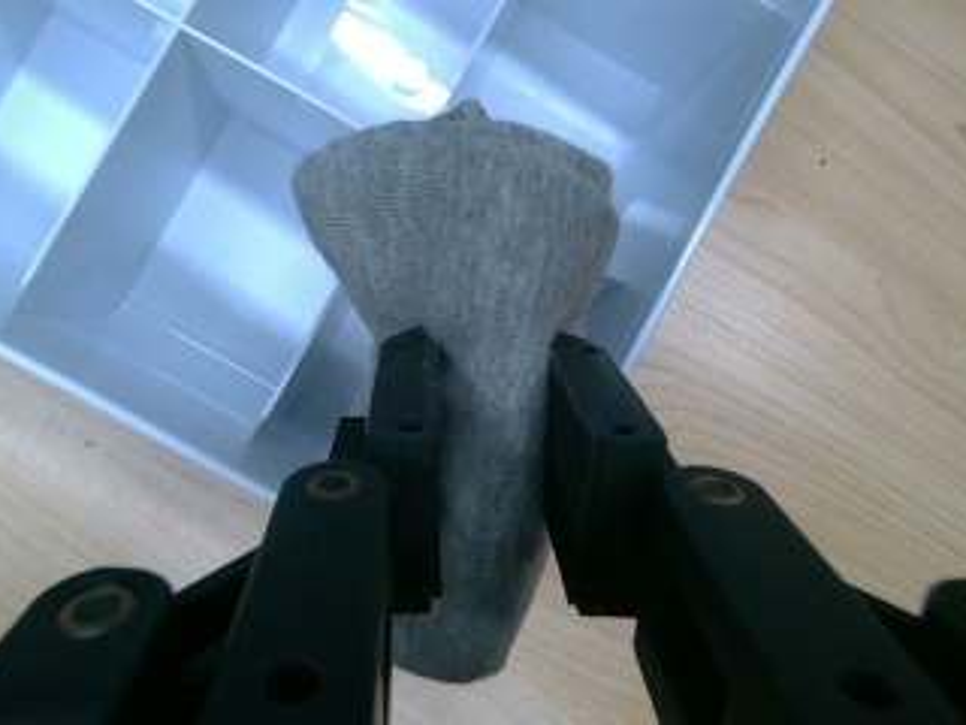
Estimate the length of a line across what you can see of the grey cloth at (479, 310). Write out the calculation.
True size ≈ 6.5 cm
Edges: (439, 118), (536, 576)
Apparent size = sqrt((536 - 439)^2 + (576 - 118)^2) = 468 px
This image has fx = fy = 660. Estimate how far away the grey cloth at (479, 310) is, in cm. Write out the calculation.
Depth = focal length * true size / apparent size = 660 * 6.5 / 468 = 9.2 cm
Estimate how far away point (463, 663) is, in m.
0.091
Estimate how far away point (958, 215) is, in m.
0.229
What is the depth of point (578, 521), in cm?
7.8
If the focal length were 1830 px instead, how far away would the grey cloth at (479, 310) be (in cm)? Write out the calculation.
Depth = focal length * true size / apparent size = 1830 * 6.5 / 468 = 25.4 cm
